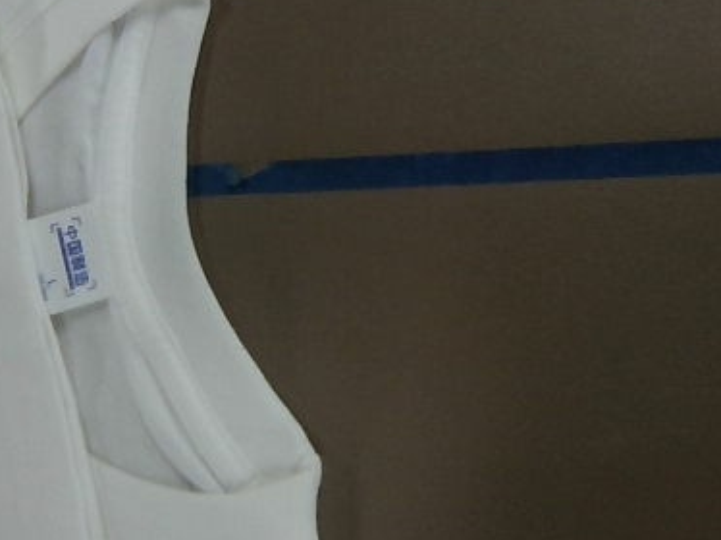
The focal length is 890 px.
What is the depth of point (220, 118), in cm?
27.9
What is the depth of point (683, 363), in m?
0.241
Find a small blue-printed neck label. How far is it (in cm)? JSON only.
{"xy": [60, 236], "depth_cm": 27.7}
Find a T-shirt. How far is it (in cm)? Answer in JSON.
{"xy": [66, 448], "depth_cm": 26.4}
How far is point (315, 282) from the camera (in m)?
0.264
